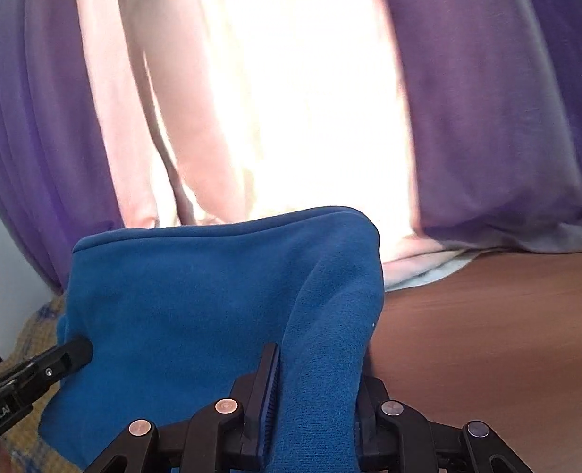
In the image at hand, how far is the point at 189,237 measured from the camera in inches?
6.69

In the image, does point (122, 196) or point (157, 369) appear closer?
point (157, 369)

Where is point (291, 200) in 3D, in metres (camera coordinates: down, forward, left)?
(-0.049, 0.391, 0.000)

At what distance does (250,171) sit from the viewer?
1.185 ft

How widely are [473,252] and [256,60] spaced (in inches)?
16.37

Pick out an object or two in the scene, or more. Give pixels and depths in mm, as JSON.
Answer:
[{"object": "brown wooden tabletop", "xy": [540, 326], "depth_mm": 236}]

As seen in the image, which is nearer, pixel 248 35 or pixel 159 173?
pixel 248 35

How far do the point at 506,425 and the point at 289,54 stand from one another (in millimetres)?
463

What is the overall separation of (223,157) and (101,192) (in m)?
0.30

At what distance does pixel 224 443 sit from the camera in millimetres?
61

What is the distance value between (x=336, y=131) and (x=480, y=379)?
1.102ft

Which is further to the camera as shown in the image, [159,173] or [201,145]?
[159,173]

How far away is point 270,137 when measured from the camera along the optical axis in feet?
1.15

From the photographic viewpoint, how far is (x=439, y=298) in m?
0.34

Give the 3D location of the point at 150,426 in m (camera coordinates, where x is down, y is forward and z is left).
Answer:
(0.051, 0.061, 0.040)

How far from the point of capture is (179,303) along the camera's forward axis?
0.15 m

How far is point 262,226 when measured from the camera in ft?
0.55

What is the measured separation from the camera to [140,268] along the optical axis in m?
0.16
